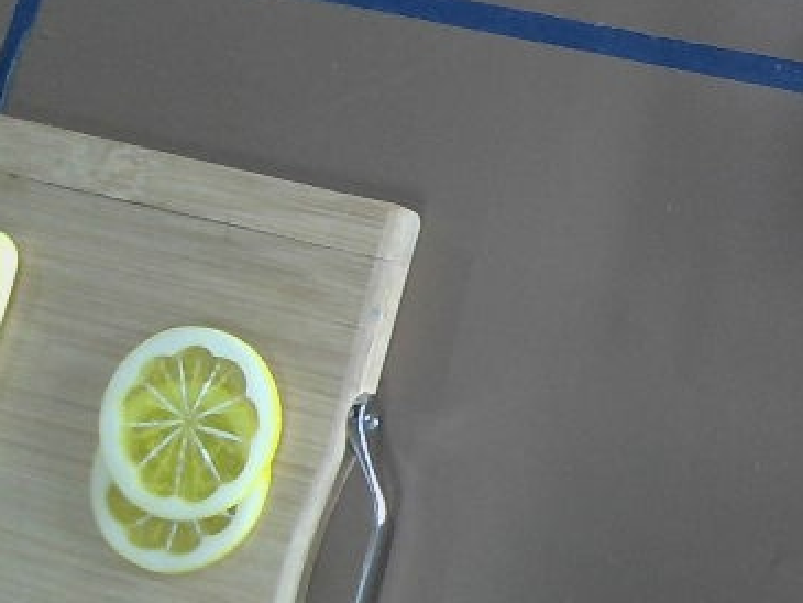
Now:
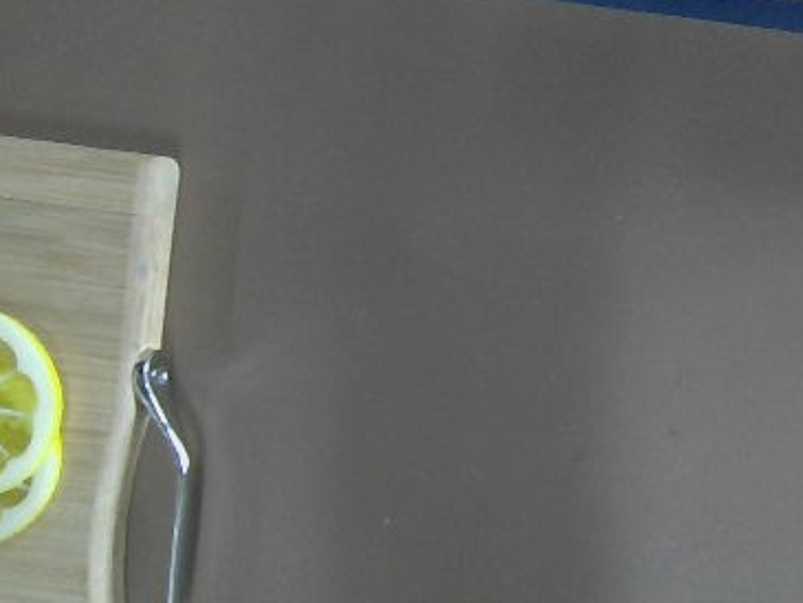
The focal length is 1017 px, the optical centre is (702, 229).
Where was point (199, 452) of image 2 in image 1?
[395, 505]
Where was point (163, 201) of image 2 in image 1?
[404, 250]
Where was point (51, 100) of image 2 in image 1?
[317, 150]
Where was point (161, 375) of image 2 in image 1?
[373, 421]
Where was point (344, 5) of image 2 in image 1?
[595, 83]
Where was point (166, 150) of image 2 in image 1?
[411, 204]
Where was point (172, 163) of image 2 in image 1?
[415, 216]
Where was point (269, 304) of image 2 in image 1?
[485, 363]
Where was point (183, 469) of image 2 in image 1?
[379, 521]
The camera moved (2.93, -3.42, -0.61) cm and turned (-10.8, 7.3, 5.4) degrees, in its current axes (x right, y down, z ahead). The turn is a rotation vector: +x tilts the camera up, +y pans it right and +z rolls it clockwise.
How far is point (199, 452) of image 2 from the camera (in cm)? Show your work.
Match in image 1: (395, 505)
Lens distortion: small
With the camera's turn undone = (395, 505) rotated by (10.8, -7.3, -5.4) degrees = (280, 349)
Disparity in y = 349 − 452 = -103 px
Pixels from centre = 349 − 229 = 120 px
Depth = (focal length × move down − pixels from centre × move ahead) / disparity = (1017 × (-3.42) − 120 × (-0.61)) / (-103) = (-3478.14 − (-73.2)) / (-103) = -3404.94 / (-103) = 33.1 cm
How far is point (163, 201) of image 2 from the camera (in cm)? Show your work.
Match in image 1: (404, 250)
Lens distortion: small
With the camera's turn undone = (404, 250) rotated by (10.8, -7.3, -5.4) degrees = (247, 89)
Disparity in y = 89 − 201 = -112 px
Pixels from centre = 89 − 229 = -140 px
Depth = (focal length × move down − pixels from centre × move ahead) / disparity = (1017 × (-3.42) − (-140) × (-0.61)) / (-112) = (-3478.14 − 85.4) / (-112) = -3563.54 / (-112) = 31.8 cm
